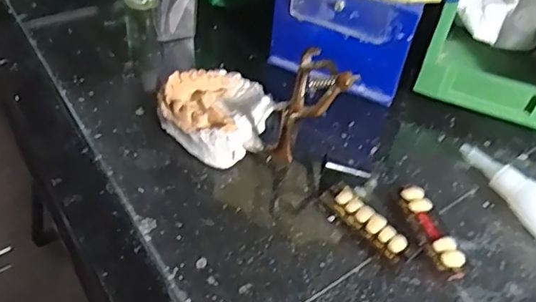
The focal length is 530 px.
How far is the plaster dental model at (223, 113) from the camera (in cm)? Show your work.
Edges: (157, 108), (275, 108)
True span ≈ 8.4 cm
Apparent span = 275 - 157 = 118 px
Distance = focal length · true span / apparent span = 530 · 8.4 / 118 = 37.7 cm
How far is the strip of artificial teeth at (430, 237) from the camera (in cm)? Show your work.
Edges: (402, 187), (459, 277)
True span ≈ 6.3 cm
Apparent span = √((459 - 402)² + (277 - 187)²) = 107 px
Distance = focal length · true span / apparent span = 530 · 6.3 / 107 = 31.2 cm
